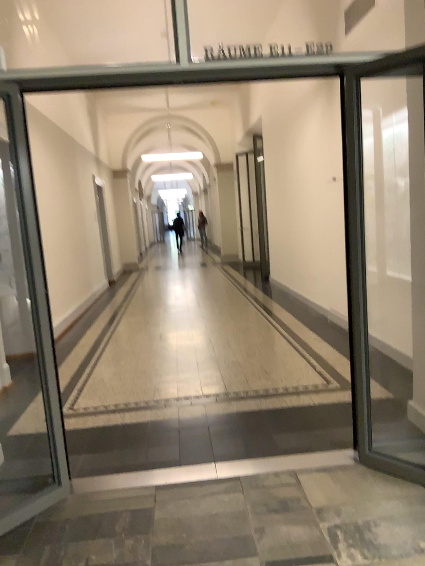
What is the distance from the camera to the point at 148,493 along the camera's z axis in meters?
2.47

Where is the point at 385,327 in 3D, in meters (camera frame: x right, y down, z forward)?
(1.63, 0.44, 4.50)

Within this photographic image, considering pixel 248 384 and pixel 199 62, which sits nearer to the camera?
pixel 199 62

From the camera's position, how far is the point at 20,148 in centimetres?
224

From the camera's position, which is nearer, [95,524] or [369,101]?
[95,524]

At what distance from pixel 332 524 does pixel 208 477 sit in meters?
0.72

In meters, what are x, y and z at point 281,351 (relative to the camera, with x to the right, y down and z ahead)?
(0.68, 0.70, 4.73)

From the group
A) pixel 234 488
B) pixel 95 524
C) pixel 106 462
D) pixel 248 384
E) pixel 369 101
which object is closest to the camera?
pixel 95 524

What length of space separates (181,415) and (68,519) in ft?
3.97

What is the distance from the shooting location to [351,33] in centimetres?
464

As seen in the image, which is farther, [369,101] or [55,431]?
[369,101]

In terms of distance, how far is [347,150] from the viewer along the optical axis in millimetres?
2412

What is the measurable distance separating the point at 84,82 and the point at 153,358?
9.78ft

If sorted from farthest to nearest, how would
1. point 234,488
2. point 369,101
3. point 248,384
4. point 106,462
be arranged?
point 369,101 > point 248,384 > point 106,462 > point 234,488

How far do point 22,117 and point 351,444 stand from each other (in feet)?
8.00

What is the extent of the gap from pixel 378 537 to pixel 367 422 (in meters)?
0.66

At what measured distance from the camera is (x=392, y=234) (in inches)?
170

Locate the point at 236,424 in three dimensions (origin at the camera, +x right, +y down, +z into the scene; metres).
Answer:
(0.16, 0.97, 3.19)

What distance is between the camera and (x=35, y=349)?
244cm

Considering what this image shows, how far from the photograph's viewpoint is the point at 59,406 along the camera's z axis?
2.60m

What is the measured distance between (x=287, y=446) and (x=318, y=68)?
212cm

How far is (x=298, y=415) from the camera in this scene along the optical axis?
3.24m

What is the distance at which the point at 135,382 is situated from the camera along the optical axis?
4148 millimetres
